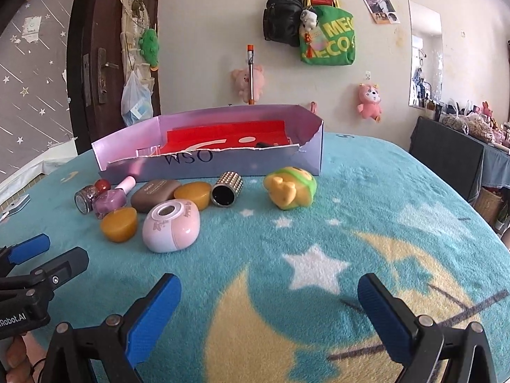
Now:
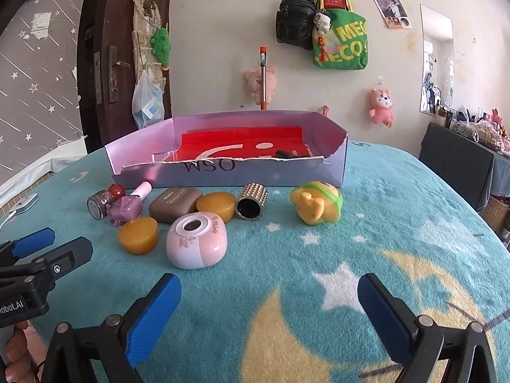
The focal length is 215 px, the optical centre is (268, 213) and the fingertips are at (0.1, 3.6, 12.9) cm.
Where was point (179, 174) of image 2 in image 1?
[161, 167]
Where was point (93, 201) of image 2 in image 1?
[80, 196]
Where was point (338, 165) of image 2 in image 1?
[315, 153]
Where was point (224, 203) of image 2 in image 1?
[200, 191]
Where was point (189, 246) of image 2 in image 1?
[162, 229]
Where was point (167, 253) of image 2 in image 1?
[143, 238]
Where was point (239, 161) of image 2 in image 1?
[216, 152]
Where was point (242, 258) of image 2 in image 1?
[214, 242]
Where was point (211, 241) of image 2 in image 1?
[183, 224]
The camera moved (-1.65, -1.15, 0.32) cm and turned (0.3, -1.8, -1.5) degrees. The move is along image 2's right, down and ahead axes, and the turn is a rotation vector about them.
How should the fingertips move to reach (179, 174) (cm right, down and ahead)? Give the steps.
Match in image 1: (161, 167)
Lens distortion: too large to triangulate
Depth ≈ 23.4 cm
Right of the camera ≈ -10.5 cm
Down from the camera ≈ -4.6 cm
From the fingertips = (right, down, depth) - fingertips = (-10.5, -4.6, 23.4) - (0.1, 3.6, 12.9) = (-10.6, -8.2, 10.5) cm
Between the fingers? no
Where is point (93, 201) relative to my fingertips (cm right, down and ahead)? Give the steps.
Match in image 1: (80, 196)
Lens distortion: too large to triangulate
Depth ≈ 18.4 cm
Right of the camera ≈ -20.0 cm
Down from the camera ≈ -1.4 cm
From the fingertips = (right, down, depth) - fingertips = (-20.0, -1.4, 18.4) - (0.1, 3.6, 12.9) = (-20.1, -5.0, 5.5) cm
Between the fingers? no
